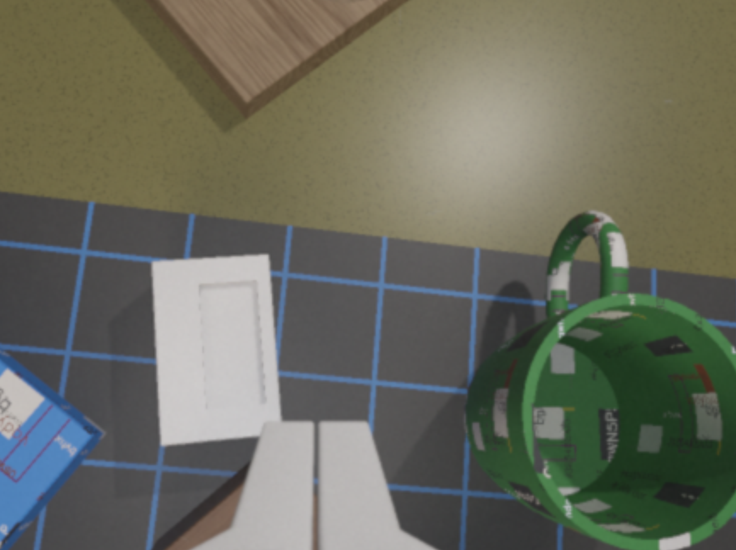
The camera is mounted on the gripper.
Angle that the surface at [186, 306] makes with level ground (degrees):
0
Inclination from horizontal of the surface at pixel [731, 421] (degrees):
89
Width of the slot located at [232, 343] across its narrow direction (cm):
2
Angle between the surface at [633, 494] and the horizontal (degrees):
85
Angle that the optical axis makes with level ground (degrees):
75
